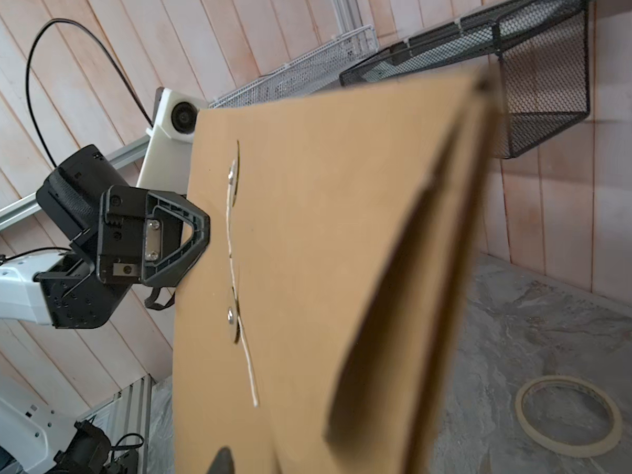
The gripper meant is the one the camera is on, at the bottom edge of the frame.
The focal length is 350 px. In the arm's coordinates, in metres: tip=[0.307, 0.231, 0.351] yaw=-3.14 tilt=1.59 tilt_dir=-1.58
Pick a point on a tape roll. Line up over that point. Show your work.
Tape roll: at (599, 448)
Spot straight below the gripper: below the picture
Offset right in the picture ≈ 0.204 m
Offset up in the picture ≈ 0.184 m
Picture right, in the arm's axes = (cos(yaw), sin(yaw)) = (cos(-3.14), sin(-3.14)) = (-1.000, -0.002)
Picture up, in the arm's axes = (-sin(yaw), cos(yaw)) = (0.002, -1.000)
Move = offset right × picture right + offset up × picture up = 0.204 × (-1.000, -0.002) + 0.184 × (0.002, -1.000) = (-0.204, -0.184) m
New position = tip + move = (0.307, 0.231) + (-0.204, -0.184) = (0.103, 0.047) m
Length of the move = √((-0.204)² + (-0.184)²) = 0.275 m
Lined up before the move (within 0.02 m)? 0.275 ≥ 0.02, so no
